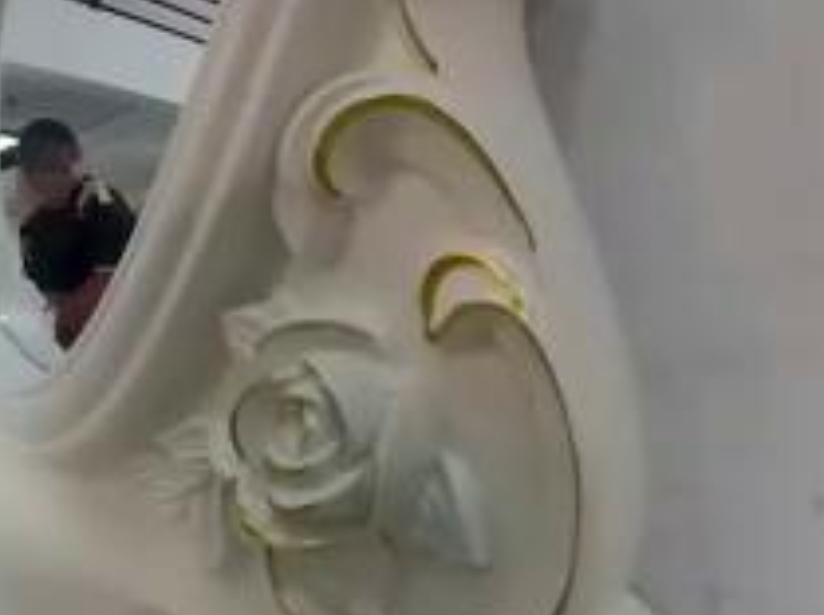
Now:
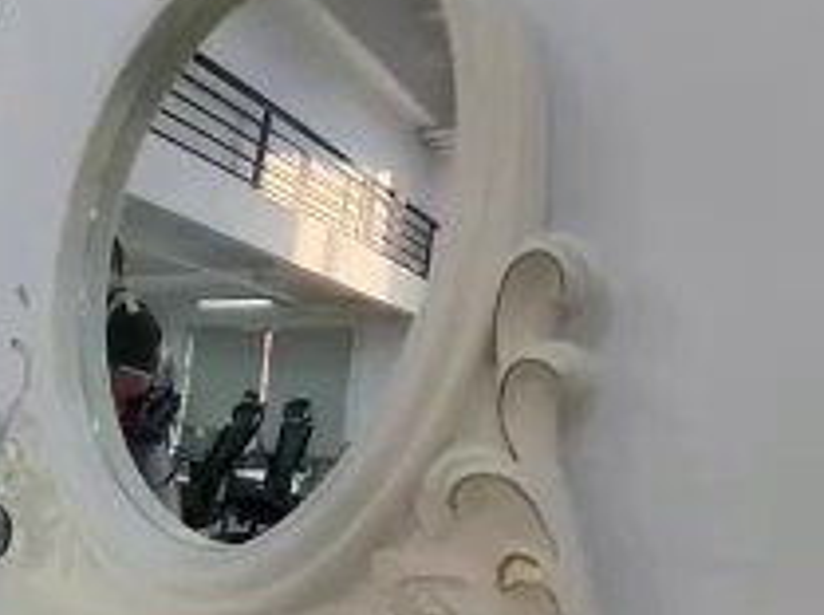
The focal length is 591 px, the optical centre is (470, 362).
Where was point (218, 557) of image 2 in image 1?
[57, 375]
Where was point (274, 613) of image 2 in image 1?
[111, 445]
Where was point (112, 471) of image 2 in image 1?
out of view
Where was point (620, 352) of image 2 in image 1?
out of view
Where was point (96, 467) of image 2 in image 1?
out of view
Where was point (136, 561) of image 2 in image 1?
out of view
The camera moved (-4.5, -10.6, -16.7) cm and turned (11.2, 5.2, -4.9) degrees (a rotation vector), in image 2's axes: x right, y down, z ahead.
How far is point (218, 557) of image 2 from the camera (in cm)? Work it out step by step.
Same point in image 1: (57, 375)
Lens distortion: too large to triangulate
Depth by eye ≈ 40.1 cm
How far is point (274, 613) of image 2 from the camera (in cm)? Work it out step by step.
Same point in image 1: (111, 445)
Lens distortion: too large to triangulate
Depth by eye ≈ 38.3 cm
